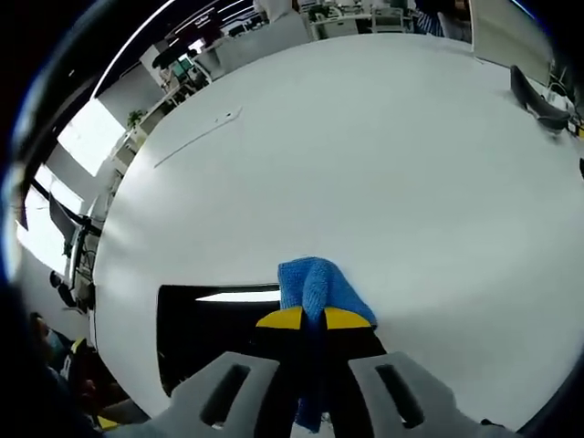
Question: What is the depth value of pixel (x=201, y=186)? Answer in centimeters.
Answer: Its depth is about 24.5 centimeters.

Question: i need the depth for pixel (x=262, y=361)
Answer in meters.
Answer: Estimated at 0.056 meters.

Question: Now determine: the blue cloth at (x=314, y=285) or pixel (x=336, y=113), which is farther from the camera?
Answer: Pixel (x=336, y=113) is more distant.

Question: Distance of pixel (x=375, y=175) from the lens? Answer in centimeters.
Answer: That's 16.5 centimeters.

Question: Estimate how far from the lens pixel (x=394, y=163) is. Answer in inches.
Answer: I'd say 6.5 inches.

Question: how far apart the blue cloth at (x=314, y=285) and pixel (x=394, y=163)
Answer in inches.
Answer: roughly 5.4 inches

